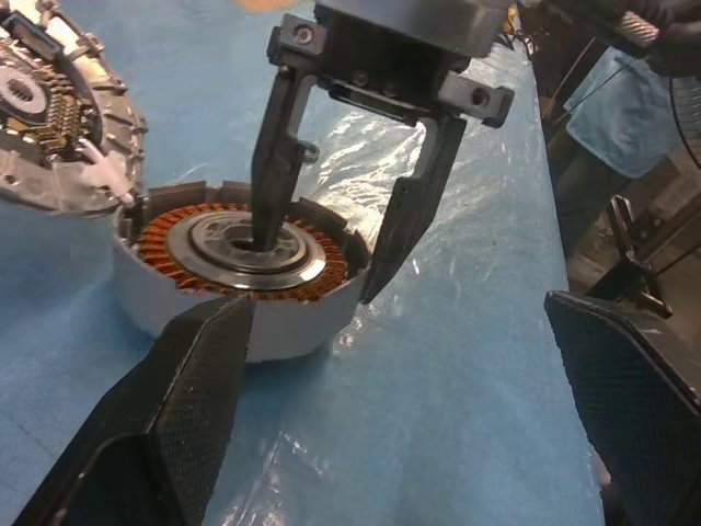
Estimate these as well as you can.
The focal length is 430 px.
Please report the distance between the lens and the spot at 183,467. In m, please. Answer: 0.065 metres
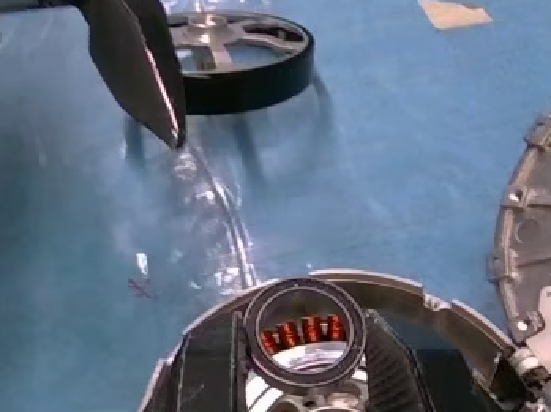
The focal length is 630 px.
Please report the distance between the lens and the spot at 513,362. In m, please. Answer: 0.136 metres
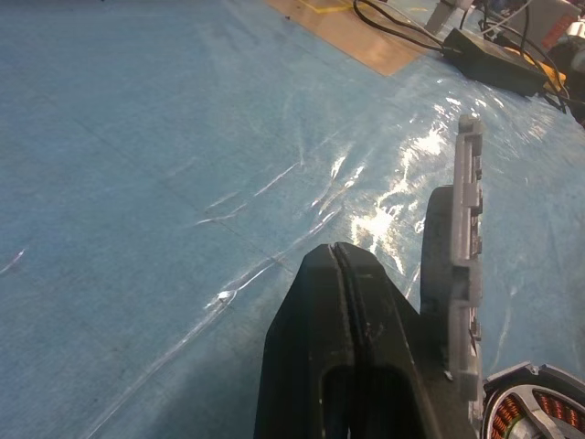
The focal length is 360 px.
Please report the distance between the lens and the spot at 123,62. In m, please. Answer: 0.254 metres
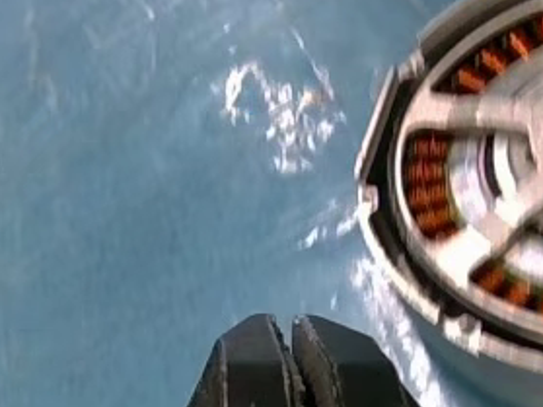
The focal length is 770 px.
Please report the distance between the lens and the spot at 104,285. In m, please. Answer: 0.206 metres
